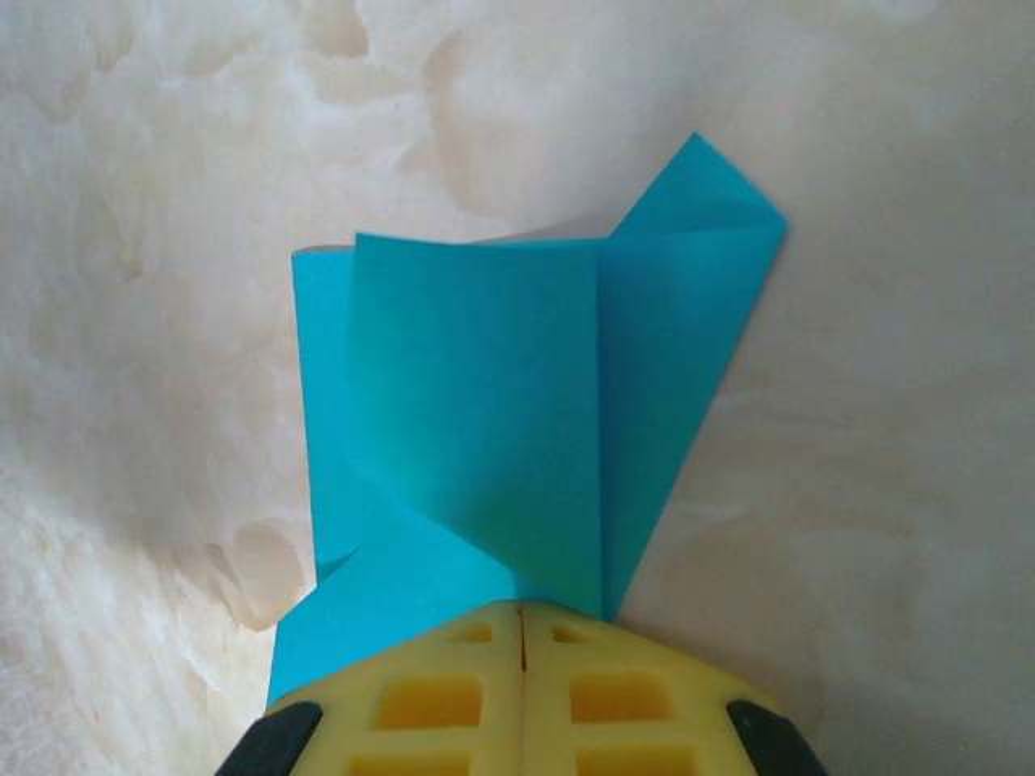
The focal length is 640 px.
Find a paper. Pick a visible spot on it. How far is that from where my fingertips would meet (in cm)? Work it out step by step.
Where the fingertips would meet: pixel (522, 635), depth ≈ 9.3 cm
Paper: pixel (508, 395), depth ≈ 8.3 cm
Forward = object depth - fingertip depth = 8.3 - 9.3 = -1.0 cm
Right of the fingertips ≈ -0.2 cm
Down from the fingertips ≈ -3.5 cm
Straight-line distance = sqrt(forward^2 + right^2 + down^2) = sqrt((-1.0)^2 + (-0.2)^2 + (-3.5)^2) = 3.6 cm
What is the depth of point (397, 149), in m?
0.09
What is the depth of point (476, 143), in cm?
8.3
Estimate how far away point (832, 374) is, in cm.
6.3
